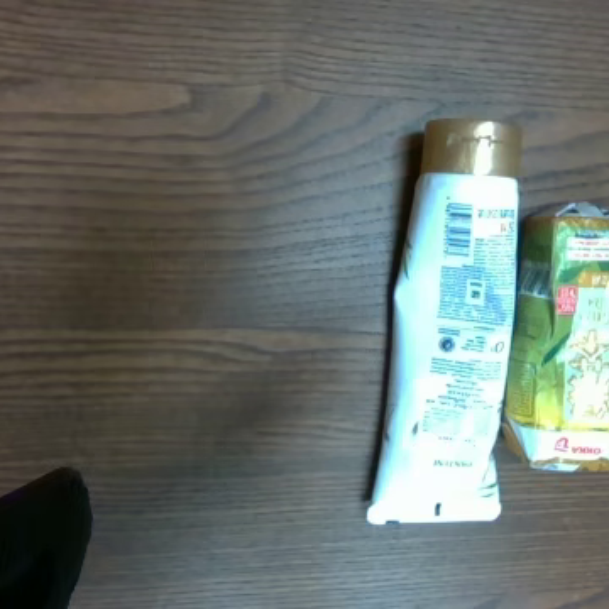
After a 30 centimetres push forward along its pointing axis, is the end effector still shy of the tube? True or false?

false

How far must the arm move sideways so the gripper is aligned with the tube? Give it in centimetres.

right: 4.3 centimetres

